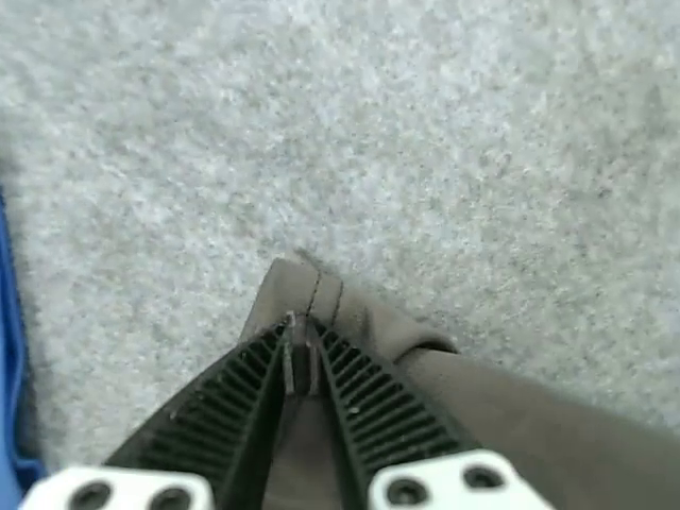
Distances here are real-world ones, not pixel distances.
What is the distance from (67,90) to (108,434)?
90 millimetres

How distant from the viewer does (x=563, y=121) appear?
0.12m

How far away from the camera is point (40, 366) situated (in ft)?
0.42

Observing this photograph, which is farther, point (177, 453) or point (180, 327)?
point (180, 327)

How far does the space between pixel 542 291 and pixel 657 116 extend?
0.173 ft

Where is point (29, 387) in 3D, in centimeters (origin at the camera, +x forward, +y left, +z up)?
(12.9, 8.0, -3.6)

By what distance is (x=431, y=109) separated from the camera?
0.12m

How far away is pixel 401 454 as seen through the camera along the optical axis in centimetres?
8.2

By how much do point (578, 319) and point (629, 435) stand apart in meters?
0.04

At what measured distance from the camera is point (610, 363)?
0.13 meters

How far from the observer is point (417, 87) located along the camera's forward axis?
121mm

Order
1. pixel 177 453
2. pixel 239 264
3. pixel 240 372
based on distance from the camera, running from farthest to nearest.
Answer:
pixel 239 264, pixel 240 372, pixel 177 453

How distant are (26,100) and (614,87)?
0.479 feet

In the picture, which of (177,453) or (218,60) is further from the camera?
(218,60)

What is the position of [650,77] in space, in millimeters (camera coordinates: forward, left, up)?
(122, -81, 44)

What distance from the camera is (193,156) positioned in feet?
0.40

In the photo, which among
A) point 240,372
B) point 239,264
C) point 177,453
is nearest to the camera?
point 177,453

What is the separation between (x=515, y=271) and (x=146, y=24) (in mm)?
111

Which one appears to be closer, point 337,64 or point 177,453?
point 177,453

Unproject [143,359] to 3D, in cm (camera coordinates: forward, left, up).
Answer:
(12.9, 4.9, -2.9)

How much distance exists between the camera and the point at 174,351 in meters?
0.13

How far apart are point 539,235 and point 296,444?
85mm

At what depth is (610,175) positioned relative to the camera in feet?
0.41
